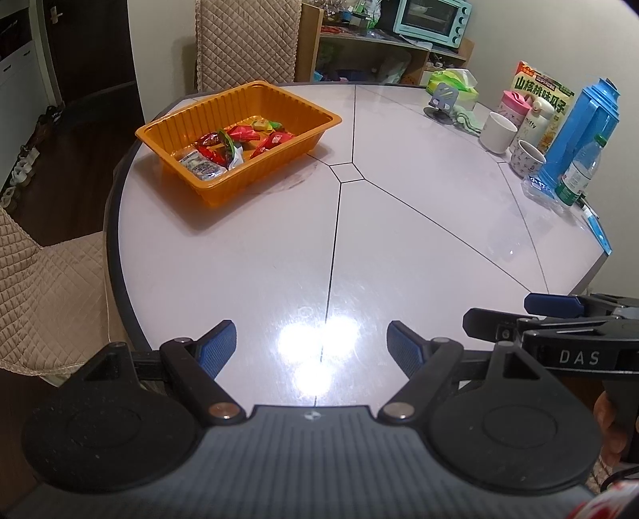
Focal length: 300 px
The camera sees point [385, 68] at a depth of 135.4 cm.
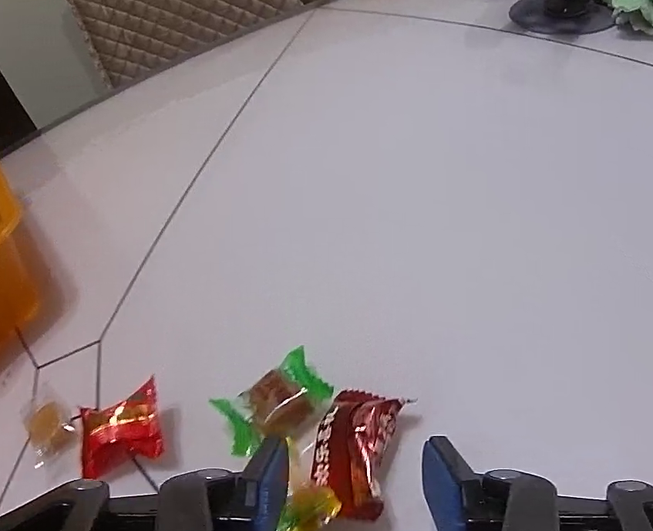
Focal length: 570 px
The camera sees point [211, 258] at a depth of 30.7 cm.
